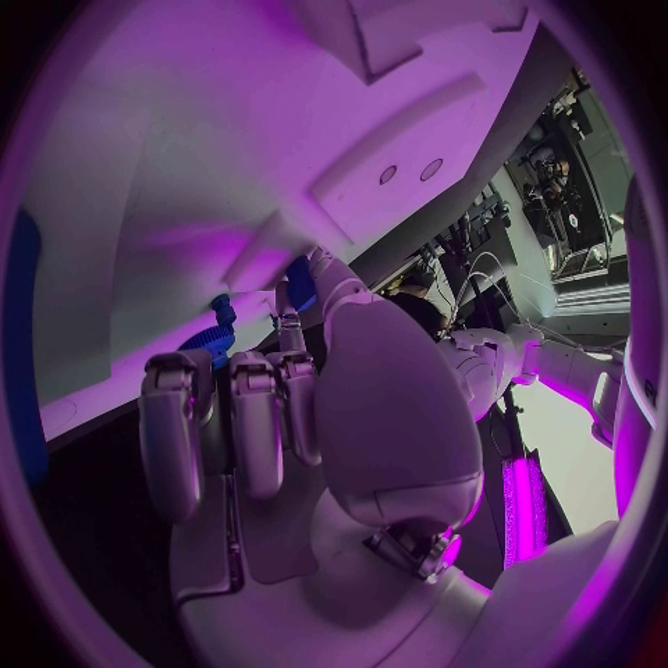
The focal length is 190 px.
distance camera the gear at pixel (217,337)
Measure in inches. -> Roughly 5.6in.
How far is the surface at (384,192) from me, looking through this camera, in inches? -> Roughly 4.3in.
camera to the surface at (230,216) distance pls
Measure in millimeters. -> Roughly 66mm.
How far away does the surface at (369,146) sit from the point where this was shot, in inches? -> Roughly 2.8in.
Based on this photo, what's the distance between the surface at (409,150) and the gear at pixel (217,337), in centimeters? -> Roughly 17.4cm.
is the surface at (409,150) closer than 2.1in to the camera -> No.
